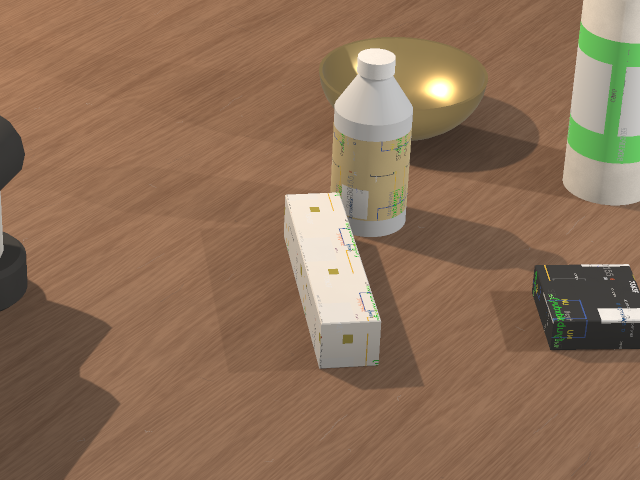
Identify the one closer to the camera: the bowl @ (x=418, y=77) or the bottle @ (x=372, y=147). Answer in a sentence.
The bottle is the nearer one.
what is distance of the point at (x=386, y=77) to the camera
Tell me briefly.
1.6 m from the camera.
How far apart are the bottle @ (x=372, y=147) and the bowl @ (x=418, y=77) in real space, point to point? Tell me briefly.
About 0.3 m apart.
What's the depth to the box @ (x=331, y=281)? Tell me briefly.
1.5 m, roughly.
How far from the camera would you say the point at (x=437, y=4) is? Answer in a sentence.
The depth is 2.0 m.
